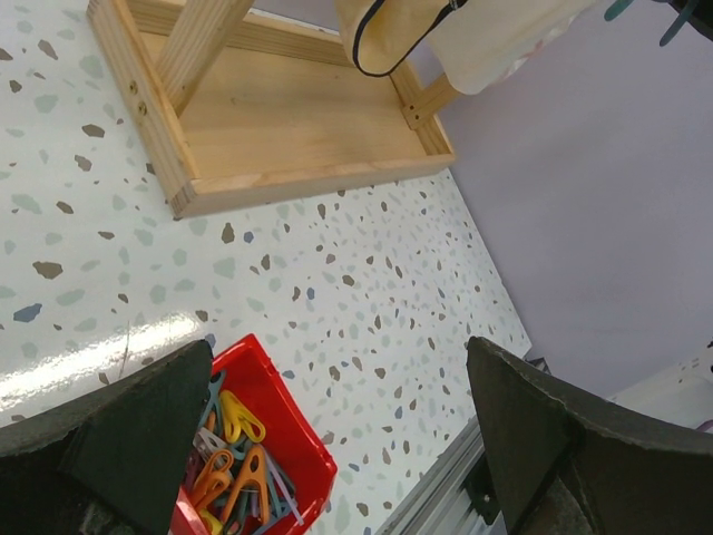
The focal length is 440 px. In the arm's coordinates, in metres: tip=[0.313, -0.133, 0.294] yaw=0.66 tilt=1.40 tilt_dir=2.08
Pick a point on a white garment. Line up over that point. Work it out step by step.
White garment: pixel (486, 39)
Going straight down, the gripper lands at: (108, 434)
Error right in the picture: about 0.200 m
Error up in the picture: about 0.384 m
Picture right, in the arm's axes = (cos(yaw), sin(yaw)) = (cos(0.66), sin(0.66)) = (0.790, 0.613)
Picture up, in the arm's axes = (-sin(yaw), cos(yaw)) = (-0.613, 0.790)
Move = error right * picture right + error up * picture up = 0.200 * (0.790, 0.613) + 0.384 * (-0.613, 0.790) = (-0.077, 0.426) m
Target = tip + move = (0.313, -0.133) + (-0.077, 0.426) = (0.236, 0.293) m
Distance to move = sqrt((-0.077)^2 + 0.426^2) = 0.433 m
Already lined up (within 0.02 m)? 0.433 >= 0.02, so no
